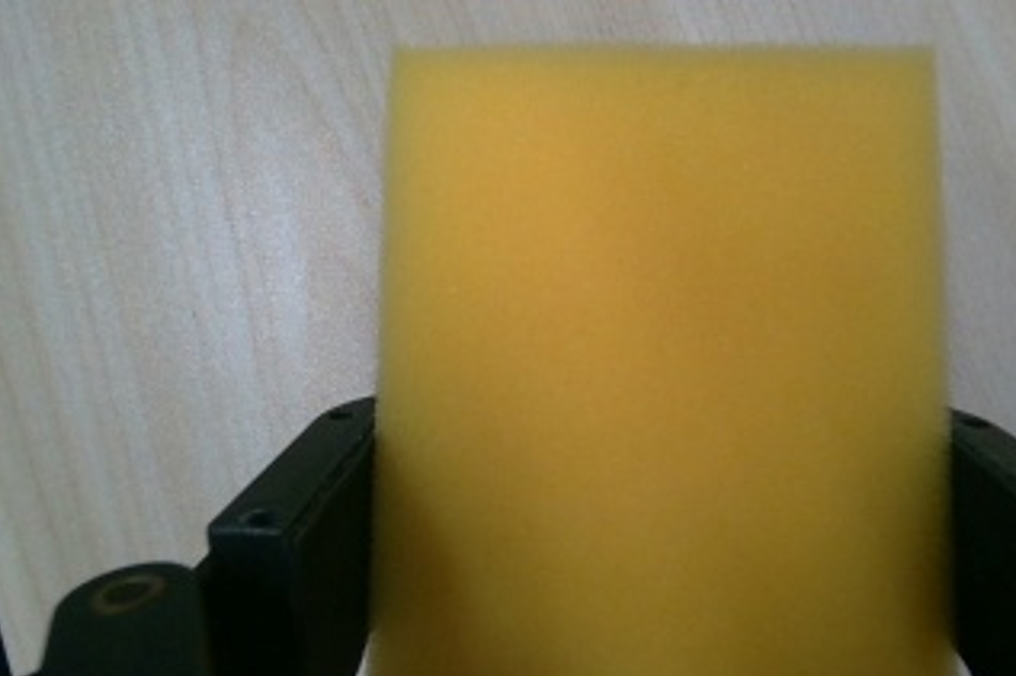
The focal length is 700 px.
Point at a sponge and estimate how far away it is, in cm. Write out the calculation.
Pixel: (668, 398)
Opposite edges: (379, 408), (943, 408)
Size in the image = 943 - 379 = 564 px
Physical size ≈ 6.7 cm
Distance from the camera = focal length × physical size / size in the image = 700 × 6.7 / 564 = 8.3 cm
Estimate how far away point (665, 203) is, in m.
0.082
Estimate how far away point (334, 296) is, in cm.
11.7
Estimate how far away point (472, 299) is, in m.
0.083
